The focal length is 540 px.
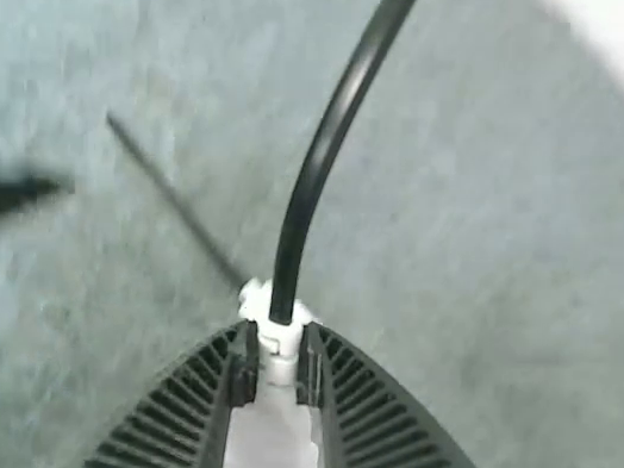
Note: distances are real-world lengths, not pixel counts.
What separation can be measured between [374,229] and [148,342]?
0.154 meters

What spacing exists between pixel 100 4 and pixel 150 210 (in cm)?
13.8

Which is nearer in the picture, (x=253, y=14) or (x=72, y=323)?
(x=72, y=323)

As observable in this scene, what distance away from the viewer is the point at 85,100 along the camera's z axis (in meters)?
0.330

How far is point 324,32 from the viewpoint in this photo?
371 millimetres

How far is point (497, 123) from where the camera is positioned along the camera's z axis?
0.380 metres

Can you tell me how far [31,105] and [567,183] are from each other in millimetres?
352

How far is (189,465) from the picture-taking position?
0.083 m

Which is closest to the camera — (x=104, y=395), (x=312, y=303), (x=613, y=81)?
(x=104, y=395)

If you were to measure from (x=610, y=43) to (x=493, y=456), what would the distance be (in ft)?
1.004

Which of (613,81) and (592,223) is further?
(613,81)

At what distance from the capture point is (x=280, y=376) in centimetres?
12.9

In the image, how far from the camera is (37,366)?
0.292 meters

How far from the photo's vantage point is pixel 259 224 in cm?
33.2

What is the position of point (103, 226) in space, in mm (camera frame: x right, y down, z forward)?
(-122, -4, 315)

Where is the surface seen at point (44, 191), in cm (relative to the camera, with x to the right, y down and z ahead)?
(-6.1, -1.0, 12.4)

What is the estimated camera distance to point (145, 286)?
1.023 feet

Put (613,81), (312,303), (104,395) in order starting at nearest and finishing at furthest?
1. (104,395)
2. (312,303)
3. (613,81)

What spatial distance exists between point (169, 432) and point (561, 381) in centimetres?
32.0

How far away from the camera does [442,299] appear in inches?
13.48

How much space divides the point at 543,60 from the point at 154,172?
289 mm

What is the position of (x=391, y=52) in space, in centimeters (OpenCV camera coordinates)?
(5.5, -12.5, 37.7)

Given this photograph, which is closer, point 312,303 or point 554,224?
point 312,303
